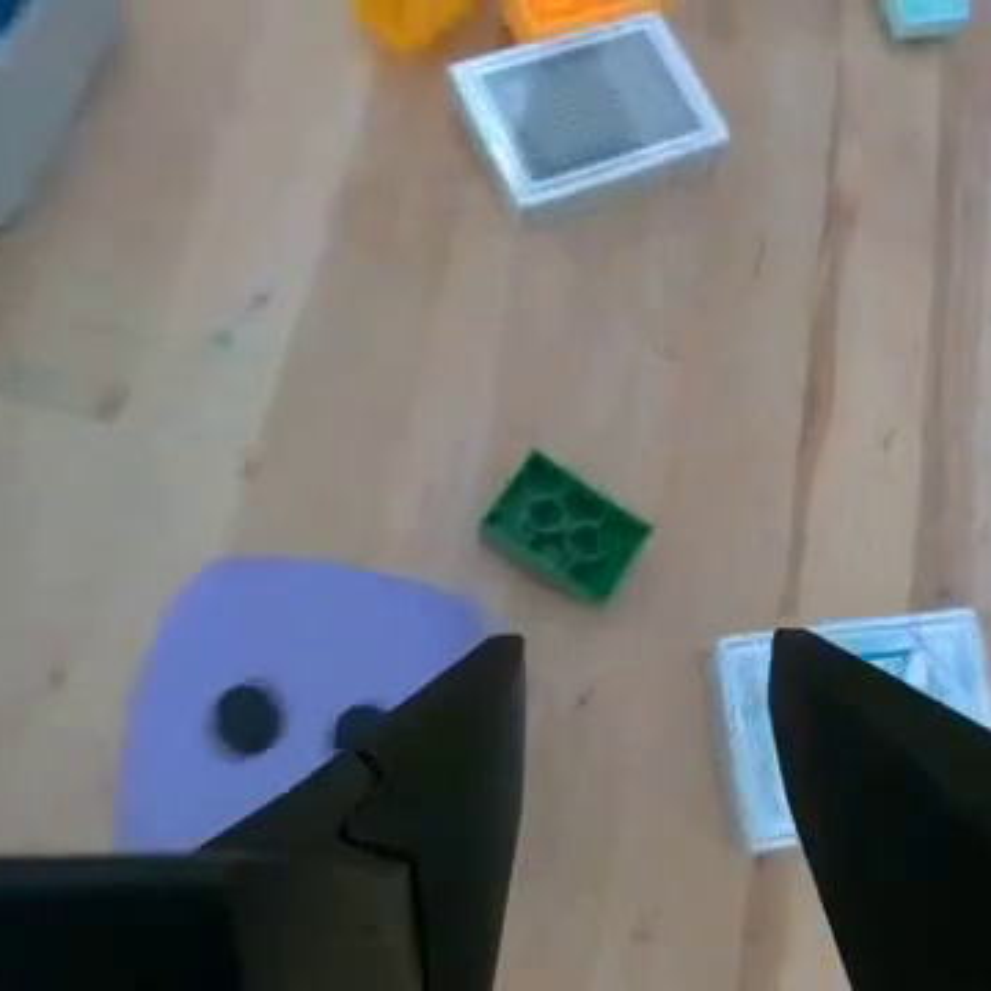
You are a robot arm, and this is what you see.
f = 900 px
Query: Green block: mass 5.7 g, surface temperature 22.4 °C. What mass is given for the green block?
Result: The green block's mass is given as 5.7 g.
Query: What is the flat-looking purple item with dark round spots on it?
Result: A purple piece with rounded corners
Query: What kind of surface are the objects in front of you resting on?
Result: They are resting on a light wooden surface.
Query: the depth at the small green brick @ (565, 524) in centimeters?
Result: About 28.9 cm.
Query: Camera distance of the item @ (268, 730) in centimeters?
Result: Close to 20.0 cm.
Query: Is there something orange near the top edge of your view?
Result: Yes
